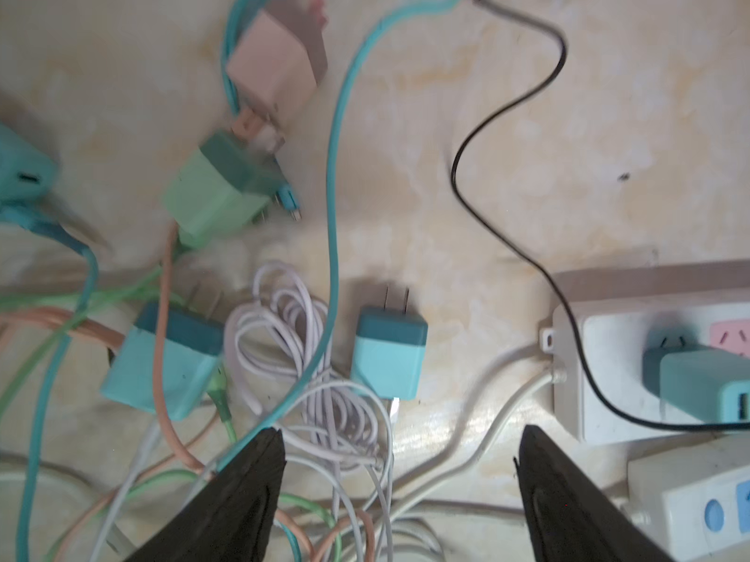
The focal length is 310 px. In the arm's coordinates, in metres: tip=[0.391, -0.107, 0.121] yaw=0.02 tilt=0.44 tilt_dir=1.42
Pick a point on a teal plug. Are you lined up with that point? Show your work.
Teal plug: pixel (390, 338)
Spot straight below the gripper: (381, 358)
Error right in the image ~ 0.005 m
Error up in the image ~ 0.010 m
Image right, in the arm's axes = (cos(yaw), sin(yaw)) = (cos(0.02), sin(0.02)) = (1.000, 0.020)
Image up, in the arm's axes = (-sin(yaw), cos(yaw)) = (-0.020, 1.000)
Move = error right * image right + error up * image up = 0.005 * (1.000, 0.020) + 0.010 * (-0.020, 1.000) = (0.005, 0.010) m
Target = tip + move = (0.391, -0.107) + (0.005, 0.010) = (0.396, -0.097) m
Length of the move = sqrt(0.005**2 + 0.010**2) = 0.011 m
Lined up (within 0.02 m)? 0.011 < 0.02, so yes
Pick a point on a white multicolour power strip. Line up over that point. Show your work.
White multicolour power strip: pixel (715, 494)
Spot straight below the gripper: (381, 358)
Error right in the image ~ 0.219 m
Error up in the image ~ -0.093 m
Image right, in the arm's axes = (cos(yaw), sin(yaw)) = (cos(0.02), sin(0.02)) = (1.000, 0.020)
Image up, in the arm's axes = (-sin(yaw), cos(yaw)) = (-0.020, 1.000)
Move = error right * image right + error up * image up = 0.219 * (1.000, 0.020) + (-0.093) * (-0.020, 1.000) = (0.221, -0.089) m
Target = tip + move = (0.391, -0.107) + (0.221, -0.089) = (0.612, -0.196) m
Length of the move = sqrt(0.221**2 + (-0.089)**2) = 0.238 m
Lined up to begin with (within 0.02 m)? 0.238 >= 0.02, so no
